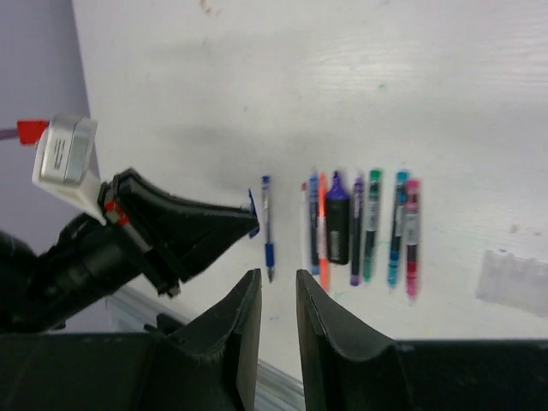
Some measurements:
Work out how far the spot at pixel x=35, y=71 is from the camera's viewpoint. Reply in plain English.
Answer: From the lens, the spot at pixel x=35, y=71 is about 53.2 cm away.
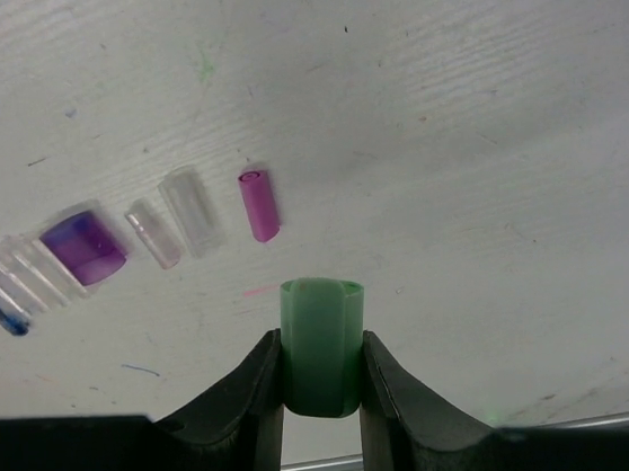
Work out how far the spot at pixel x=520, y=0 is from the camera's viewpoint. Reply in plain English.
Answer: From the lens, the spot at pixel x=520, y=0 is about 15.1 cm away.
